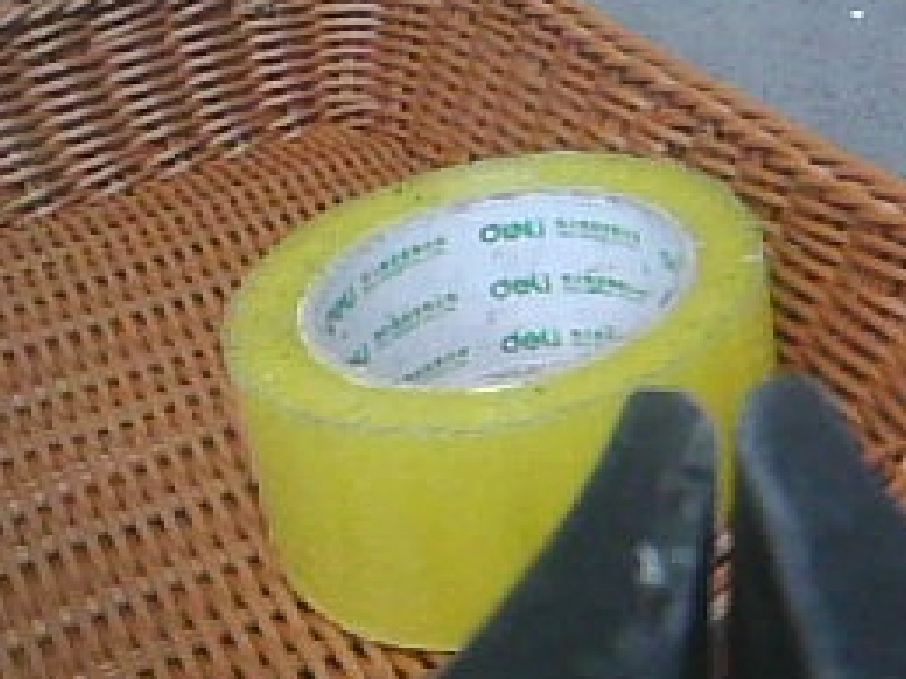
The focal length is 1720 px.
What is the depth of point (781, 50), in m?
0.611
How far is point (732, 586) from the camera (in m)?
0.096
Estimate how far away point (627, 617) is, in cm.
8.0
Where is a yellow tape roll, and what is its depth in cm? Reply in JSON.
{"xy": [439, 348], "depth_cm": 38.9}
